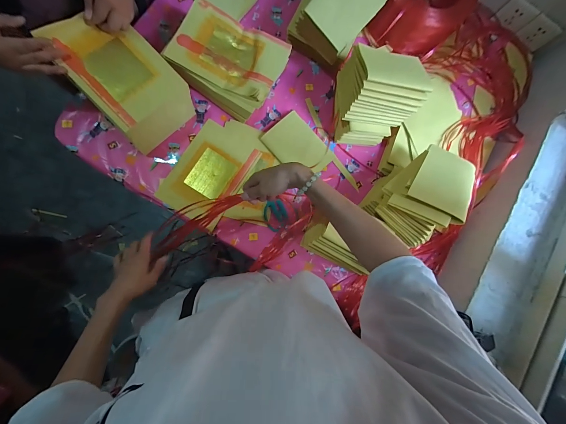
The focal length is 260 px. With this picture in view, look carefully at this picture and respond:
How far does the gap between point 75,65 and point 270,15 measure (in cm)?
48.2

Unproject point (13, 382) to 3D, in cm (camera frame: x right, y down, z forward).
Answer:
(-93.2, 59.2, 89.8)

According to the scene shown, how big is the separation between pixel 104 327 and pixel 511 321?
2.638 feet

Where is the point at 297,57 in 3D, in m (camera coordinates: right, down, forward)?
(0.039, -0.413, 0.697)

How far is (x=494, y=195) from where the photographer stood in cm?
68.5

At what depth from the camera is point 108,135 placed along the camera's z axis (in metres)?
0.60

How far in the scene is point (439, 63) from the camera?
76.0 cm

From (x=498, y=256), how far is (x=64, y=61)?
38.70 inches

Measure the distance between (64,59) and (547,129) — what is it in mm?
1104

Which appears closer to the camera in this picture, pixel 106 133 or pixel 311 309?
pixel 311 309

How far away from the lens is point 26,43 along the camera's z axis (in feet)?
1.49

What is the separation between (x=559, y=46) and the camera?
0.77 meters

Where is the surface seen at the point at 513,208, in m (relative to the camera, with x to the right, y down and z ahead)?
(0.554, -0.008, 0.625)

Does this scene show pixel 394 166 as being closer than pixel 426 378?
No

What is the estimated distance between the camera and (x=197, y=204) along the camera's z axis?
0.57m

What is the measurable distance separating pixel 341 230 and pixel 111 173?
538 mm

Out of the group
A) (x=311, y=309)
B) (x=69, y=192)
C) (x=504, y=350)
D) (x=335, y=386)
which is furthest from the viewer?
(x=69, y=192)

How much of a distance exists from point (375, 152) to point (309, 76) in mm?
272

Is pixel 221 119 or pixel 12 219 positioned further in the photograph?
pixel 12 219

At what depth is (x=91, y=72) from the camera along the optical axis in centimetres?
49.7

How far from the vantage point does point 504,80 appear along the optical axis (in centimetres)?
79.3

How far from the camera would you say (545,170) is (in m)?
0.64

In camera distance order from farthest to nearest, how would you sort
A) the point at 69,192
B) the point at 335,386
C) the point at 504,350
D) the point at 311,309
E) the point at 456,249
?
the point at 69,192
the point at 456,249
the point at 504,350
the point at 311,309
the point at 335,386
